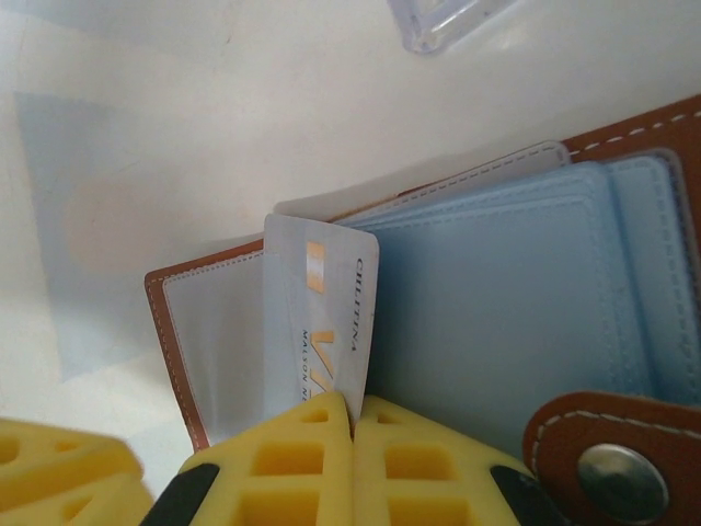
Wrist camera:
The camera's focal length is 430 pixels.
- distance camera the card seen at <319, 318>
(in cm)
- 9.2 centimeters.
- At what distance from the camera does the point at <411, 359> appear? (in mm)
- 87 millimeters.
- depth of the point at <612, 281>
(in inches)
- 2.5 inches.
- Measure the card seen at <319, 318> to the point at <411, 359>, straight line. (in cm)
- 2.1 centimeters.
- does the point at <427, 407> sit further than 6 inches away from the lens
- Nope.
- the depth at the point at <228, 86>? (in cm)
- 12.4 centimeters.
